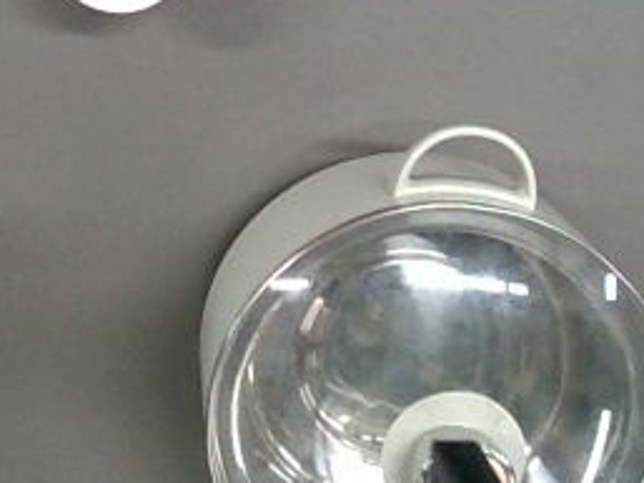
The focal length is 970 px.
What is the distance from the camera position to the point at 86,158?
592mm

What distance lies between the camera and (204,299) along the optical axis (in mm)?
626

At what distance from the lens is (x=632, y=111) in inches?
24.55

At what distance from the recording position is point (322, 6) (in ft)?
1.916

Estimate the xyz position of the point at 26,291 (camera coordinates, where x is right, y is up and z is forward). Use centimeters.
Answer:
(-19.0, -3.3, 61.1)

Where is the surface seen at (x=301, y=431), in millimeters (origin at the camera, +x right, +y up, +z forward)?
(-14, -112, 597)

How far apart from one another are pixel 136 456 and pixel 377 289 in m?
0.198

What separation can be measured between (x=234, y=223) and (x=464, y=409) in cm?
20.1

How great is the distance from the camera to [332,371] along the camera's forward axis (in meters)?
0.616

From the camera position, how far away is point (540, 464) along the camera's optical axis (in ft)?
1.993

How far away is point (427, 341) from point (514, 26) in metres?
0.200

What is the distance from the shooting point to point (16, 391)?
628 mm

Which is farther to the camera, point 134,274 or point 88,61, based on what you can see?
point 134,274

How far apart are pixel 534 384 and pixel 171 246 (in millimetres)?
236

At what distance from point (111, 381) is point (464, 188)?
274 millimetres

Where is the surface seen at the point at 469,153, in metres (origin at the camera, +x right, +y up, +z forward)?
(0.089, 0.055, 0.609)

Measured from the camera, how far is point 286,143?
0.604 meters

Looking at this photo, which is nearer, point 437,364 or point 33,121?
point 33,121

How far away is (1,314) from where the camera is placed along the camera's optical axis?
2.012 feet

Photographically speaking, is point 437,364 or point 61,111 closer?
point 61,111

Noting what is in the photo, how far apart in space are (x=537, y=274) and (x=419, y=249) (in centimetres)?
6.8
